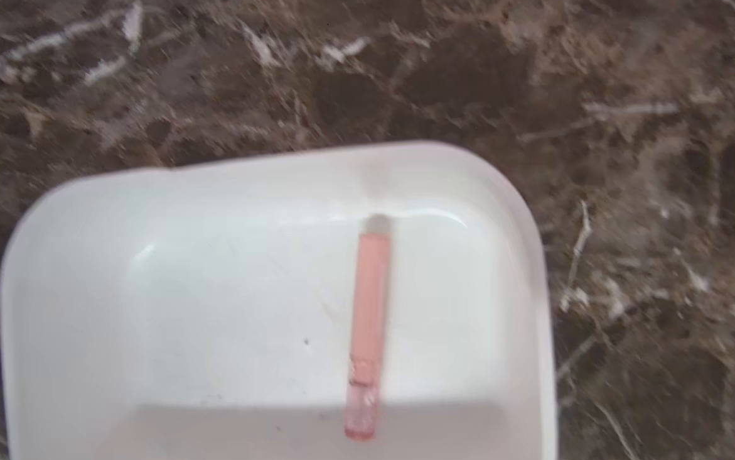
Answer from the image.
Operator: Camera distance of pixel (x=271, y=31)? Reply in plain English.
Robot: I'd estimate 0.264 m.
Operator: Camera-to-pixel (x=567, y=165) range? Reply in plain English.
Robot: 0.223 m.
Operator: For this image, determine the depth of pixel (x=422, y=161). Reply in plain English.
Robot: 0.177 m from the camera.
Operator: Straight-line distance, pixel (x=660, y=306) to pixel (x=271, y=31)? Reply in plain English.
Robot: Estimated: 0.260 m.
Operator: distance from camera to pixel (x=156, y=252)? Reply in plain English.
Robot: The camera is 0.264 m from pixel (x=156, y=252).
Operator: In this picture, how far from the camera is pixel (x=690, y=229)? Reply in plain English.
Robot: It's about 0.208 m away.
